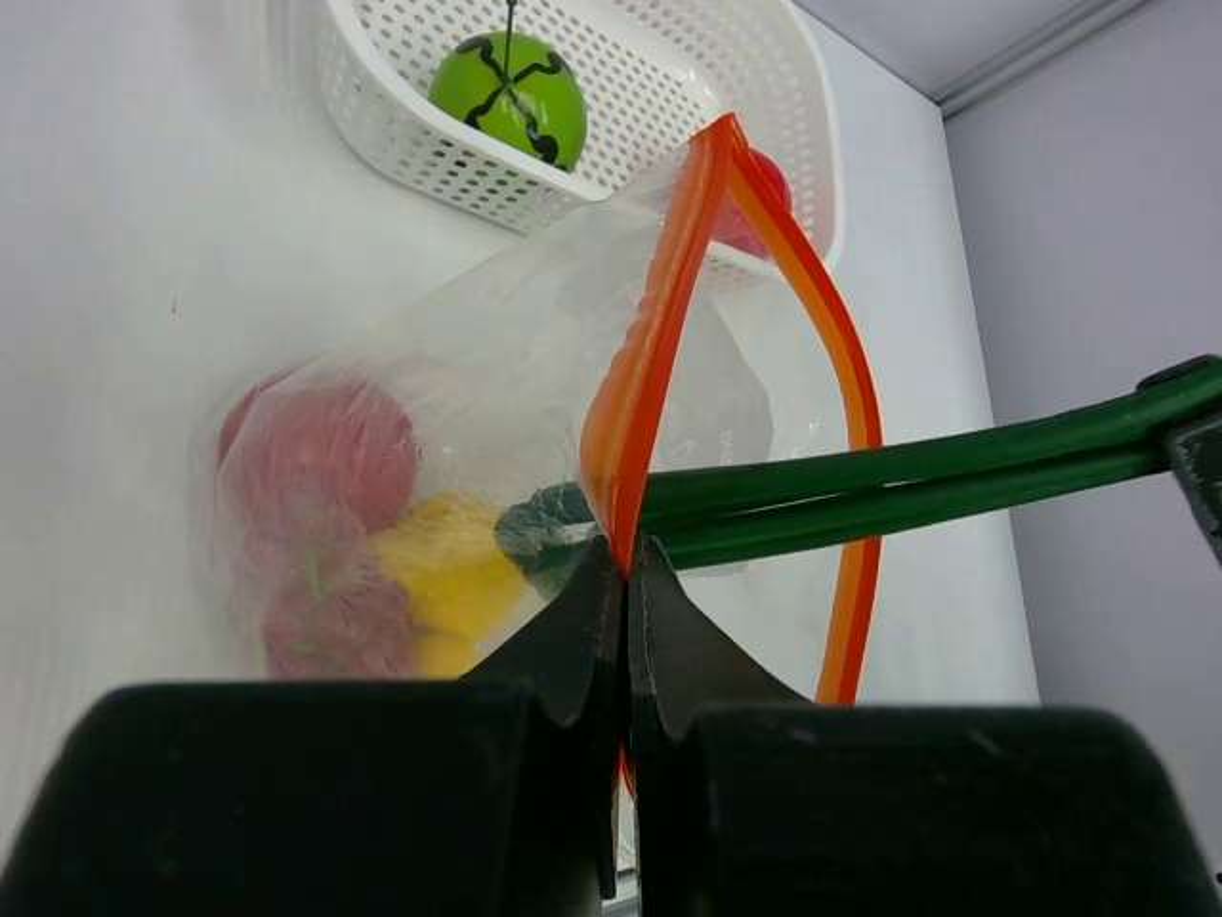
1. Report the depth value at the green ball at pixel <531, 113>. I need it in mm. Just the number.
363
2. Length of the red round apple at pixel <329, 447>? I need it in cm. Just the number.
8.5
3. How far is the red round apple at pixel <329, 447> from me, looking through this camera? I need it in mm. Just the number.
324
